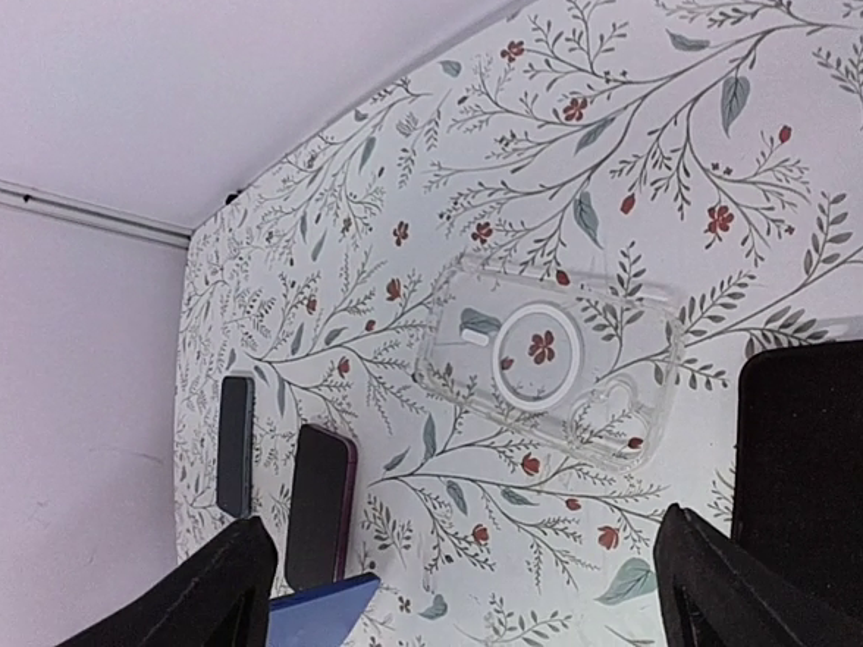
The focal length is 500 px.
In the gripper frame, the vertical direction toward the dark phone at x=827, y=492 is down.
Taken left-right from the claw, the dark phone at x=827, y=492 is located 0.139 meters to the right.
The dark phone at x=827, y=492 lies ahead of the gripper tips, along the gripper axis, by 0.034 meters.
